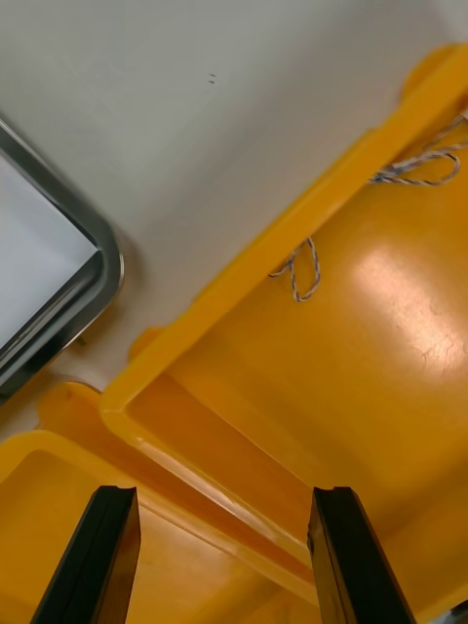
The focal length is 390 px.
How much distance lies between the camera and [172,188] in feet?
0.794

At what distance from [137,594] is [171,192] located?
0.388 m

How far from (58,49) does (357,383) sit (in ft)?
0.974

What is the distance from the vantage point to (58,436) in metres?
0.225

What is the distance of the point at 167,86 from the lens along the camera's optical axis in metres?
0.221

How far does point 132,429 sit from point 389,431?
0.723 feet

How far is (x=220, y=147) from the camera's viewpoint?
9.27 inches

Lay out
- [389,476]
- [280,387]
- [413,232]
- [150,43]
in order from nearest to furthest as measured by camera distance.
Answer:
1. [150,43]
2. [413,232]
3. [280,387]
4. [389,476]

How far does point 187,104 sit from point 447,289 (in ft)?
0.717

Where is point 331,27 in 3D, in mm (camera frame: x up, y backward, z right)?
(161, -216, 60)

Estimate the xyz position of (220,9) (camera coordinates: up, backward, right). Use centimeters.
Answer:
(16.6, -20.9, -0.3)

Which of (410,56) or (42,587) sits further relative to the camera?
(42,587)

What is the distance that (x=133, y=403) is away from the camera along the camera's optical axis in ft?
0.745

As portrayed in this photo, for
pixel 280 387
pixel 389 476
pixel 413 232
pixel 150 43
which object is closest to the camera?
pixel 150 43

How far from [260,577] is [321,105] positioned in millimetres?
425

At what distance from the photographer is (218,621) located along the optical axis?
40.9cm

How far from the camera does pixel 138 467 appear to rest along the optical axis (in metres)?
0.256

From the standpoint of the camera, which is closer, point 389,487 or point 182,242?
point 182,242

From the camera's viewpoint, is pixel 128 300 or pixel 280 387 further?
pixel 280 387

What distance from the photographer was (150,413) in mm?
243

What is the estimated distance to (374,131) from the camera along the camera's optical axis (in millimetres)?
178

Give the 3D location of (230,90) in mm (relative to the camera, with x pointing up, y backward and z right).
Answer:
(130, -224, 3)

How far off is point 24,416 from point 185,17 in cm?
29.0
